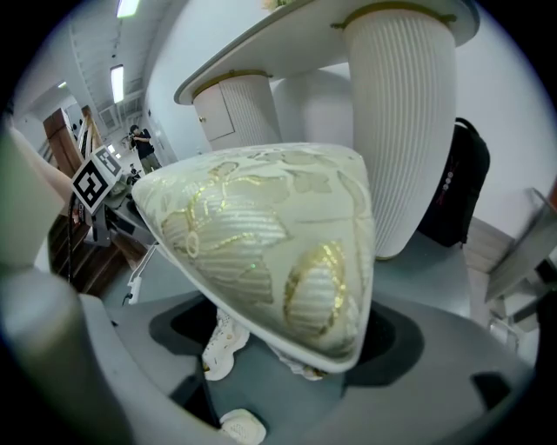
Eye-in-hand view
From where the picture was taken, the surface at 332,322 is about 61 millimeters away.
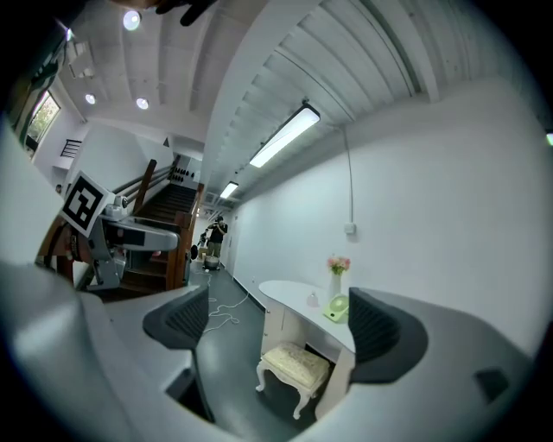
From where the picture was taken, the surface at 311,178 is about 1604 millimeters away.
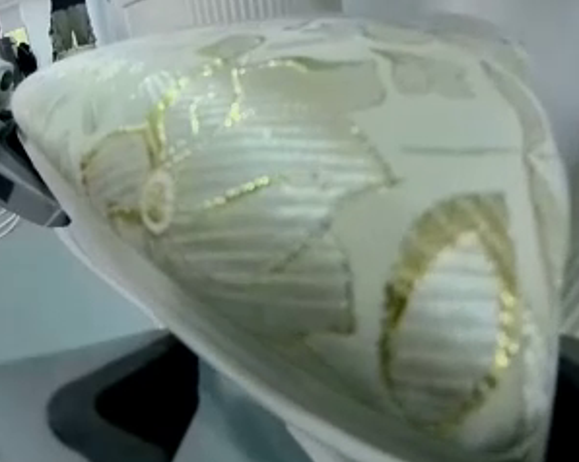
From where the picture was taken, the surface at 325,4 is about 367 millimeters away.
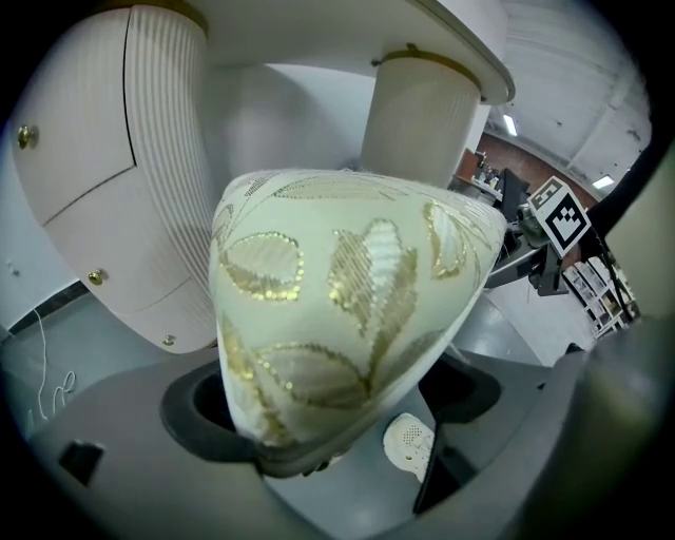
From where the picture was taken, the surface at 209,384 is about 60 millimeters away.
